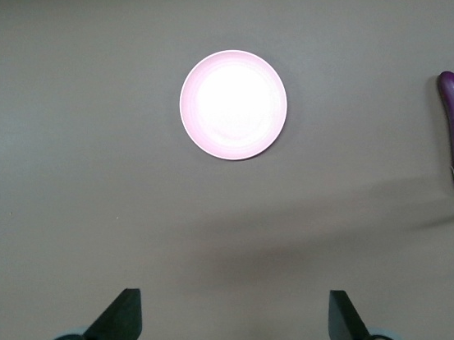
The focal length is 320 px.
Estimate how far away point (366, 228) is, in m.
0.631
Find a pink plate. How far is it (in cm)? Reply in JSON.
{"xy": [232, 93], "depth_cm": 59.5}
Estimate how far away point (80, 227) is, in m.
0.649
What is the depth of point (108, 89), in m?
0.611
